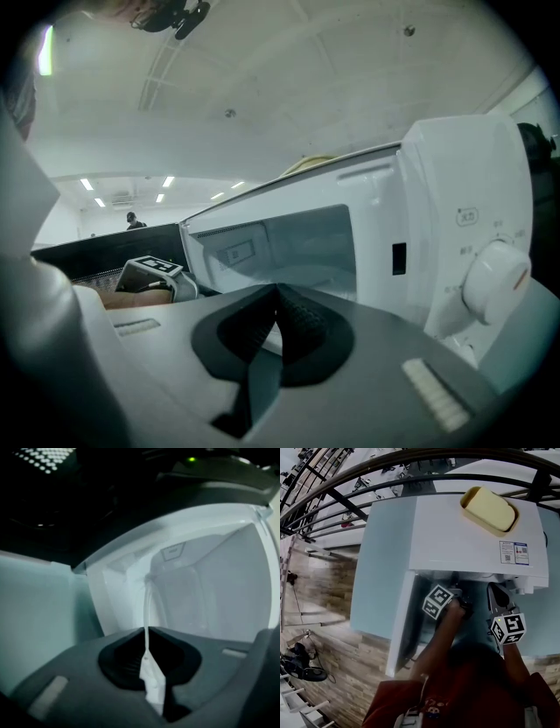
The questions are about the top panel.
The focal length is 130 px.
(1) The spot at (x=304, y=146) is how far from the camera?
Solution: 374.4 centimetres.
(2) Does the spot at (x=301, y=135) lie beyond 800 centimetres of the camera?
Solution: No.
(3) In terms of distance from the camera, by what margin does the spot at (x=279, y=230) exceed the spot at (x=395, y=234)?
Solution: 36.4 centimetres.
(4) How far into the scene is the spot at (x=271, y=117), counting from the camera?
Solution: 259.9 centimetres.
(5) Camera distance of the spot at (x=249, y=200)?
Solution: 12.6 centimetres.
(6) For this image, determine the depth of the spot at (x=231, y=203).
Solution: 14.2 centimetres.
